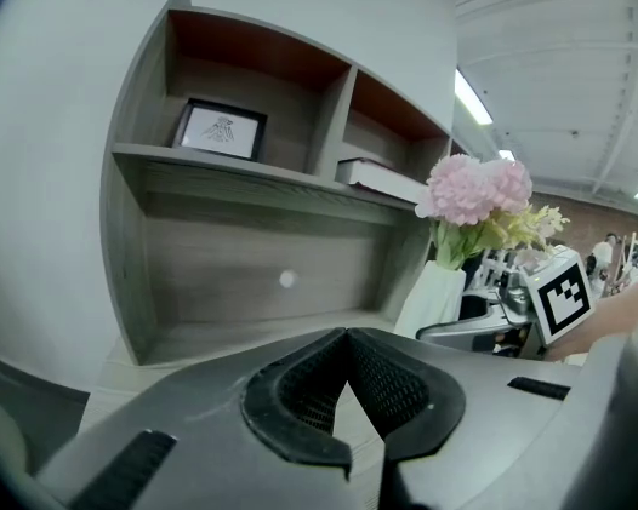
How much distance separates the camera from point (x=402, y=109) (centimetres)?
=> 30.0 cm
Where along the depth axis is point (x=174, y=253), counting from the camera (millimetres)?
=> 318 mm
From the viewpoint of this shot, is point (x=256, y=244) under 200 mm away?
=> no
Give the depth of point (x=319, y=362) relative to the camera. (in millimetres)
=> 88 mm
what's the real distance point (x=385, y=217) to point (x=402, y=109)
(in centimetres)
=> 28.2 cm
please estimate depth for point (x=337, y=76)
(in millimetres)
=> 244 mm
